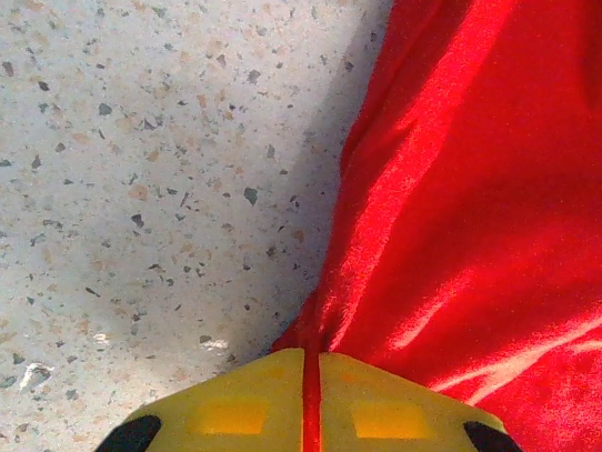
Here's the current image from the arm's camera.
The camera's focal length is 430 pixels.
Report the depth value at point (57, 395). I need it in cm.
~10.9 centimeters
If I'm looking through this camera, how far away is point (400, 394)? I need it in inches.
~2.8 inches
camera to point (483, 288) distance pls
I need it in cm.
~12.1 centimeters
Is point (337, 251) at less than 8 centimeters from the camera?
no
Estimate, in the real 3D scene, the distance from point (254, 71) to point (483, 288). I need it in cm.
~8.5 centimeters
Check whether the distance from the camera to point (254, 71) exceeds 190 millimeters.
no
